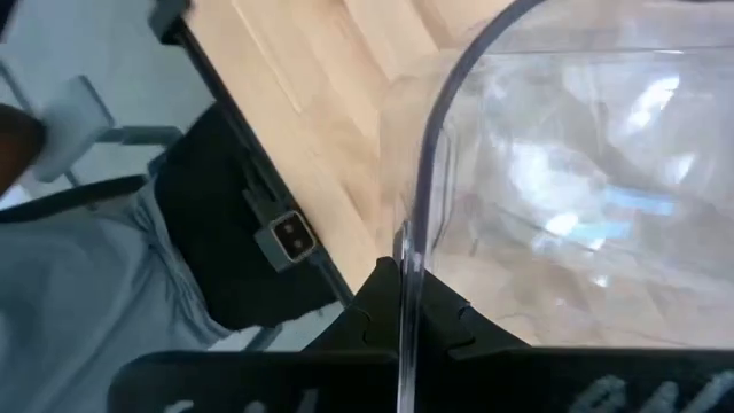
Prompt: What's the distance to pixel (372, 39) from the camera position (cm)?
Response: Depth: 30.5 cm.

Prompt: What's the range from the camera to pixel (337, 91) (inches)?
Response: Pixel (337, 91) sits about 13.0 in away.

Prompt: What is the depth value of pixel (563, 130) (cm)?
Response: Roughly 27.3 cm from the viewpoint.

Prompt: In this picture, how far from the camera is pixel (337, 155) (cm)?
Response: Roughly 35.2 cm from the viewpoint.

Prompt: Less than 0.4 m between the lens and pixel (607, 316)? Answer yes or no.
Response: yes

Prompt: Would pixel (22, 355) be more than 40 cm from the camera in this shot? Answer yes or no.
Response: yes

